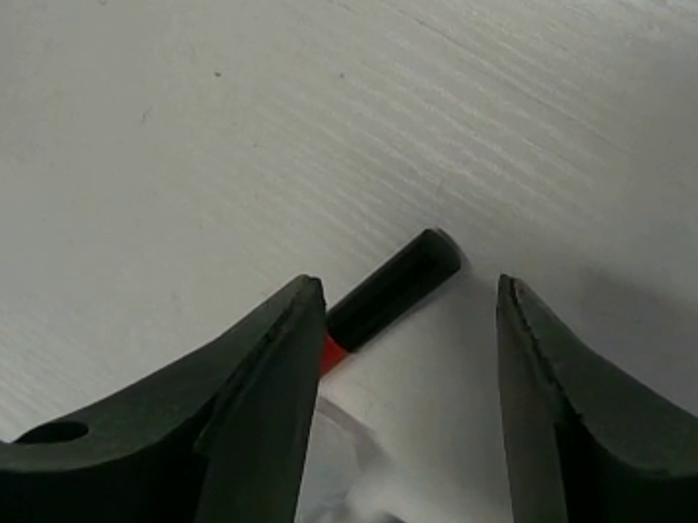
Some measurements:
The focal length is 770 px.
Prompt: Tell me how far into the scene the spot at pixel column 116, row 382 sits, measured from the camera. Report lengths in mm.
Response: Somewhere near 260 mm.

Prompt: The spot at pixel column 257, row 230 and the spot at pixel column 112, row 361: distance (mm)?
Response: Approximately 75 mm.

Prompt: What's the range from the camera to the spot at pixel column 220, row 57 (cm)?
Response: Looks like 21 cm.

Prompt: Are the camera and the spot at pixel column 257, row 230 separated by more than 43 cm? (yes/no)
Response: No.

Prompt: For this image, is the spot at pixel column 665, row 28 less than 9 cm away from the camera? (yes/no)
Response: No.

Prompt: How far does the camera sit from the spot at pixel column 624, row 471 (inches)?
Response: 2 in from the camera.

